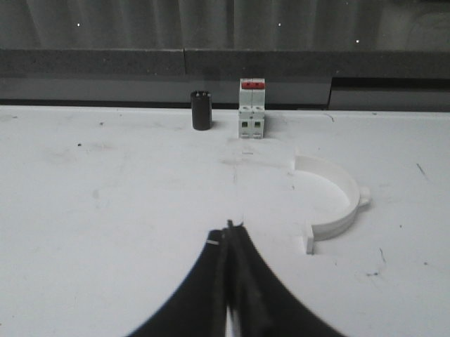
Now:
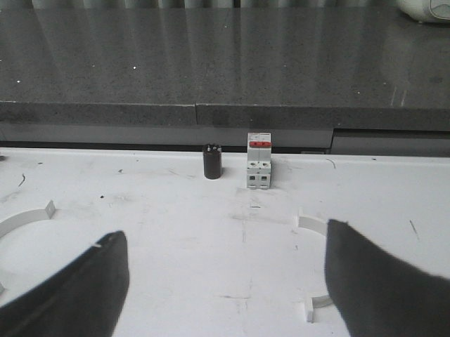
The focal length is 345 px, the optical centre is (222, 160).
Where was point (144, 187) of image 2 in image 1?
[127, 137]
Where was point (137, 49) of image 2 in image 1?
[125, 13]
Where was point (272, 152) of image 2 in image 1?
[266, 107]
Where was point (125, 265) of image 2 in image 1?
on the gripper
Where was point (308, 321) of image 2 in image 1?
[308, 252]
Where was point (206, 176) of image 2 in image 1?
[194, 127]
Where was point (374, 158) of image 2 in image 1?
[375, 113]
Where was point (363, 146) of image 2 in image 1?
[362, 100]
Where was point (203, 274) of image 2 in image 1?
[189, 211]
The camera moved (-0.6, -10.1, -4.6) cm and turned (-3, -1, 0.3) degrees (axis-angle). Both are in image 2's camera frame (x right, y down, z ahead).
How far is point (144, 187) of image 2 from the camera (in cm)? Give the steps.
Same point in image 1: (127, 137)
Lens distortion: small
With the camera's turn undone = (127, 137) rotated by (3, 1, -0.3) degrees = (133, 119)
Disparity in y = 119 - 187 = -68 px
Pixels from centre = 119 - 160 = -41 px
Depth = (focal length * move down - pixels from centre * move ahead) / disparity = (345 * (-10.1) - (-41) * (-4.6)) / (-68) = (-3484.5 - 188.6) / (-68) = -3673.1 / (-68) = 54.0 cm
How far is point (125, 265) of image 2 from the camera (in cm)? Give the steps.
Same point in image 1: it moves with the camera, so can't triangulate
Estimated depth: about 11.2 cm
